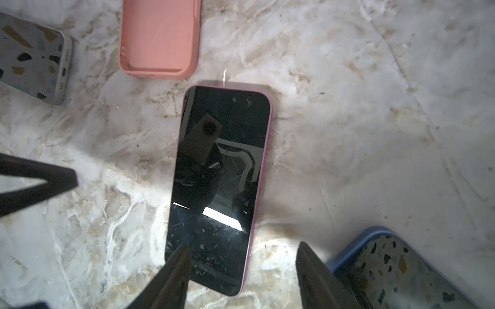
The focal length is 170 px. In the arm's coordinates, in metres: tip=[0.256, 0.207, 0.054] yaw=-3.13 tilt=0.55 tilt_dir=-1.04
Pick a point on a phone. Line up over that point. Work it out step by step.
Phone: at (225, 116)
Going straight down, the gripper lands at: (257, 224)
Gap right in the picture ~ -0.021 m
Gap up in the picture ~ 0.075 m
Picture right, in the arm's axes = (cos(yaw), sin(yaw)) = (cos(-3.13), sin(-3.13)) = (-1.000, -0.012)
Picture up, in the arm's axes = (-sin(yaw), cos(yaw)) = (0.012, -1.000)
Move = gap right * picture right + gap up * picture up = -0.021 * (-1.000, -0.012) + 0.075 * (0.012, -1.000) = (0.022, -0.075) m
New position = tip + move = (0.256, 0.207) + (0.022, -0.075) = (0.278, 0.132) m
Distance to move = sqrt(0.022**2 + (-0.075)**2) = 0.078 m
Lined up to begin with (within 0.02 m)? 0.078 >= 0.02, so no
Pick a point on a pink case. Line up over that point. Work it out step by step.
Pink case: at (158, 24)
Going straight down, the gripper lands at: (257, 224)
Gap right in the picture ~ -0.087 m
Gap up in the picture ~ 0.157 m
Picture right, in the arm's axes = (cos(yaw), sin(yaw)) = (cos(-3.13), sin(-3.13)) = (-1.000, -0.012)
Picture up, in the arm's axes = (-sin(yaw), cos(yaw)) = (0.012, -1.000)
Move = gap right * picture right + gap up * picture up = -0.087 * (-1.000, -0.012) + 0.157 * (0.012, -1.000) = (0.089, -0.156) m
New position = tip + move = (0.256, 0.207) + (0.089, -0.156) = (0.345, 0.051) m
Distance to move = sqrt(0.089**2 + (-0.156)**2) = 0.180 m
Lined up to begin with (within 0.02 m)? 0.180 >= 0.02, so no
